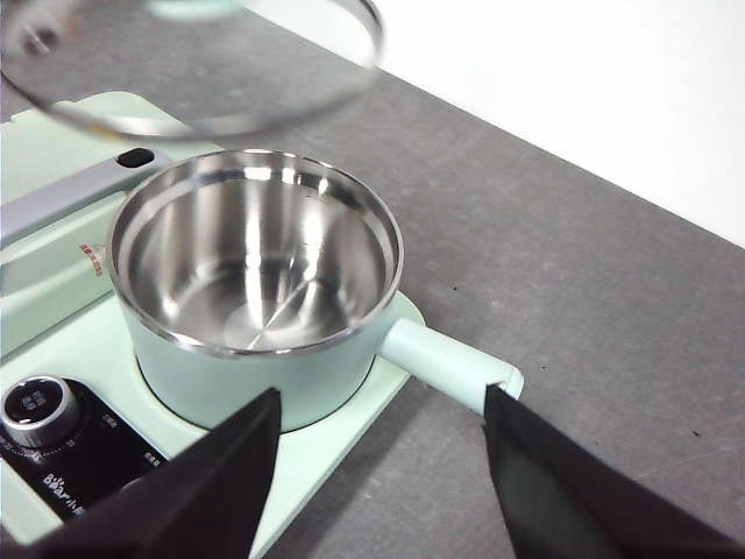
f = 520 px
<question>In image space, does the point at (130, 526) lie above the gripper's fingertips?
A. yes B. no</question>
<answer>B</answer>
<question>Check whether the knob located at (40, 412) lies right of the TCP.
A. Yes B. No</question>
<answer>B</answer>
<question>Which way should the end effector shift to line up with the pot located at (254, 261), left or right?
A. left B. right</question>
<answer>A</answer>
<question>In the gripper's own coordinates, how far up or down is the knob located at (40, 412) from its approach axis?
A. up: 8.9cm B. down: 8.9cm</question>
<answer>B</answer>
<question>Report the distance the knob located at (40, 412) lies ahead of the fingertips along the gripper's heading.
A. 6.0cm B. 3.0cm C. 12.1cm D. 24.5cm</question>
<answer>C</answer>
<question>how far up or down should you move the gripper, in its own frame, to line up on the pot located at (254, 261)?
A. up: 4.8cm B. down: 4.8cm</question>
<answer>B</answer>
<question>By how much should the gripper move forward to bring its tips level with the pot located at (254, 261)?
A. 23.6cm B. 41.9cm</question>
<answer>A</answer>
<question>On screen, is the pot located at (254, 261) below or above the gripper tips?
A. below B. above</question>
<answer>B</answer>
